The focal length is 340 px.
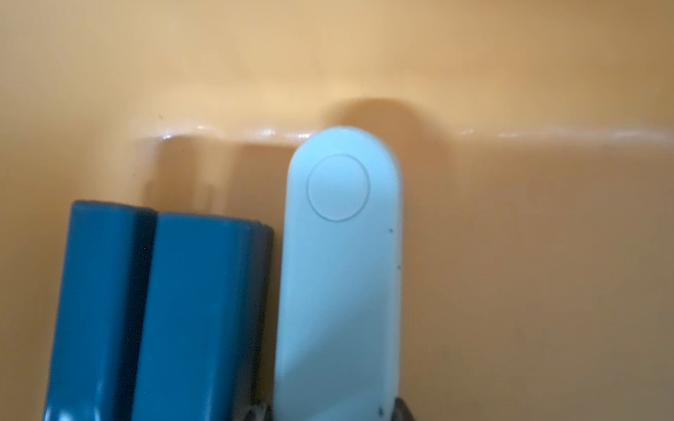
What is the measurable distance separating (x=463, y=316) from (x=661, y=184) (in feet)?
0.191

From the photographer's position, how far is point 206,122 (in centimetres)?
11.3

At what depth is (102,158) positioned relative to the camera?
11.7cm

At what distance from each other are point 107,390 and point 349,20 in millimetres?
103

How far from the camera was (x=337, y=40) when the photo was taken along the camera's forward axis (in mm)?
86

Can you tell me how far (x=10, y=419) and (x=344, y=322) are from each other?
0.136m

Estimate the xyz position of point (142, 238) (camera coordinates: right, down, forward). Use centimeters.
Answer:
(-5.2, 0.7, 9.0)

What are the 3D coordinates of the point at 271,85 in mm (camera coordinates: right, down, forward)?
(-20, -34, 101)

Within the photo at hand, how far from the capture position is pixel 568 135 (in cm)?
9.3

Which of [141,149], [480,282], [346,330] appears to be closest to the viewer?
[346,330]

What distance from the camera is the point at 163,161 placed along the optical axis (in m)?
0.116

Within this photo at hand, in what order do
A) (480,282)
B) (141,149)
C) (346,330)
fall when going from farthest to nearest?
(141,149) → (480,282) → (346,330)

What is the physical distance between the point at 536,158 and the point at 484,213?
0.019m

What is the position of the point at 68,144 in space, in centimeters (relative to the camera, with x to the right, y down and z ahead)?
(-8.9, -2.0, 11.2)

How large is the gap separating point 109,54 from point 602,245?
0.470 feet

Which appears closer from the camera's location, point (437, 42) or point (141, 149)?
point (437, 42)

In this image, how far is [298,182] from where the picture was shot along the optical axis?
0.080 meters

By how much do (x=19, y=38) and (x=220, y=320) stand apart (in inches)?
3.34

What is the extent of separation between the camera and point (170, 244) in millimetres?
85

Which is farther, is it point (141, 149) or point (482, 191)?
point (141, 149)

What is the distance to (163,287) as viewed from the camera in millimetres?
84

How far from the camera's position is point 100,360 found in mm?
84

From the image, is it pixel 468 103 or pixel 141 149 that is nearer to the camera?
pixel 468 103
